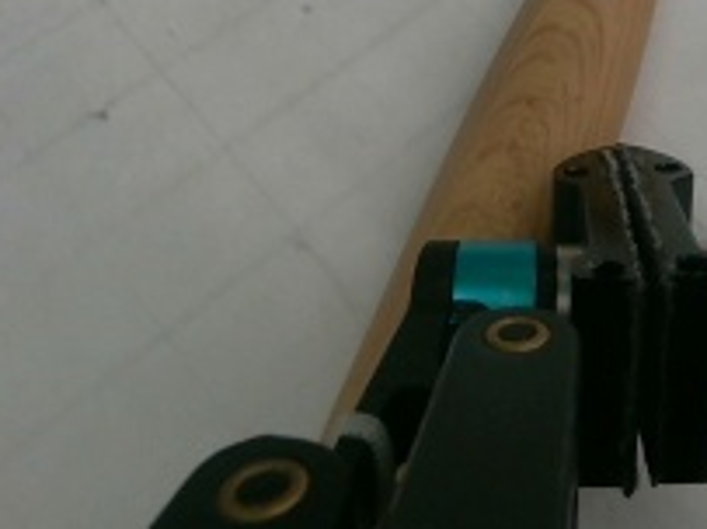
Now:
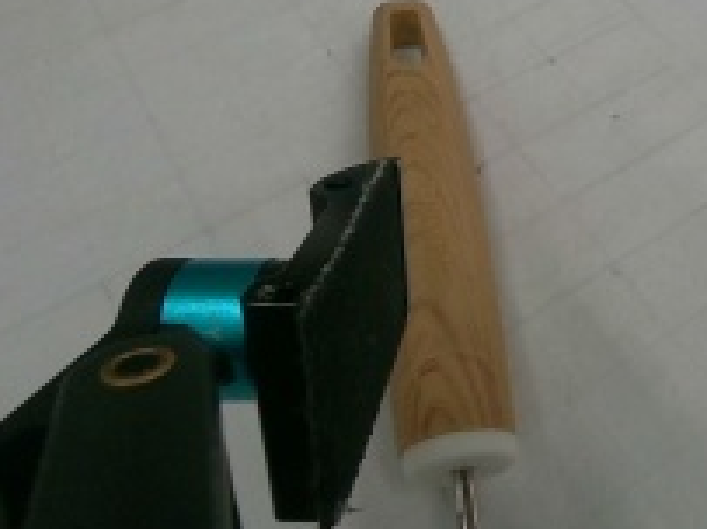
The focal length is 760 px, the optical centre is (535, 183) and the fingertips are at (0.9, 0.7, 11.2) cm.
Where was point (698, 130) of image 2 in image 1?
[424, 16]
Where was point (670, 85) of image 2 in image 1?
out of view
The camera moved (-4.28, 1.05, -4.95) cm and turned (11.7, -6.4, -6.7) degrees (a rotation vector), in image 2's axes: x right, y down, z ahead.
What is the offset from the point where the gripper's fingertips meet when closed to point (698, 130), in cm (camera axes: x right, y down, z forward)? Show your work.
In image 1: (424, 16)
Lens distortion: small
Without the rotation = (424, 16) rotated by (-11.7, 6.4, 6.7) degrees = (522, 168)
Disparity in x = 522 - 698 = -176 px
Pixels from centre = 522 - 535 = -13 px
Depth = (focal length * move right - pixels from centre * move ahead) / disparity = (760 * (-4.28) - (-13) * (-4.95)) / (-176) = (-3252.8 - 64.35) / (-176) = -3317.15 / (-176) = 18.8 cm
Right of the camera = (x - centre x) * depth / focal length = (698 - 535) * 18.8 / 760 = 4.0 cm
Down from the camera = (y - centre y) * depth / focal length = (130 - 183) * 18.8 / 760 = -1.3 cm
Offset = (right, down, depth) - fingertips = (4.0, -1.3, 18.8) - (0.9, 0.7, 11.2) = (3.1, -2.0, 7.6) cm
Between the fingers? no
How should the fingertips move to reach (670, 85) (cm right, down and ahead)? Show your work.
In image 1: out of view, so can't triangulate
Depth: about 19.7 cm
Right of the camera = (x - centre x) * depth / focal length = (670 - 535) * 19.7 / 760 = 3.5 cm
Down from the camera = (y - centre y) * depth / focal length = (85 - 183) * 19.7 / 760 = -2.5 cm
Offset = (right, down, depth) - fingertips = (3.5, -2.5, 19.7) - (0.9, 0.7, 11.2) = (2.6, -3.2, 8.5) cm
Between the fingers? no
